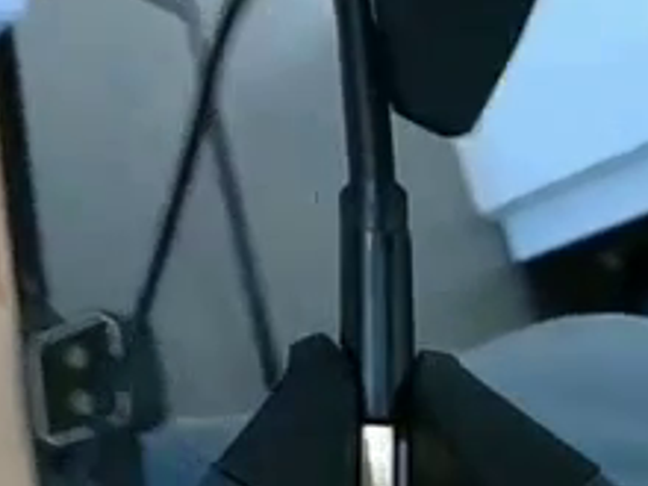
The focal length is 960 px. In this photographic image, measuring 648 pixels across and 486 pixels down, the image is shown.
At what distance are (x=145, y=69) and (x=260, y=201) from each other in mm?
406

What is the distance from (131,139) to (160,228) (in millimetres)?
187

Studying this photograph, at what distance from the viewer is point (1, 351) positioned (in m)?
0.383

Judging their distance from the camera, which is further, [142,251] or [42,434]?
[142,251]

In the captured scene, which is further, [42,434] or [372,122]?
[42,434]

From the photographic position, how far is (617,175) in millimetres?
3289

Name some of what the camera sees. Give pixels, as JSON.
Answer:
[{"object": "black cable", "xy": [354, 98]}]

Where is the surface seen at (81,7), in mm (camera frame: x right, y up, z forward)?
(-485, 469, 1867)

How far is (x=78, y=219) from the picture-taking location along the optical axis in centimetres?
163.7

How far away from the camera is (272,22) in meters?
2.564

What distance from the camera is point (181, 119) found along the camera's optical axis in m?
2.021

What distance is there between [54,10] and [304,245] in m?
0.802

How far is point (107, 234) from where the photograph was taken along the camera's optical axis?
5.541 feet

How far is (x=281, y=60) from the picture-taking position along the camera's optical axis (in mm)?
2532

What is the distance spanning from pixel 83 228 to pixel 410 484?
1611mm

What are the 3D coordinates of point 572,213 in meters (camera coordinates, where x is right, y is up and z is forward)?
(0.860, 0.105, 3.369)

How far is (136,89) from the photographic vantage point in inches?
75.98
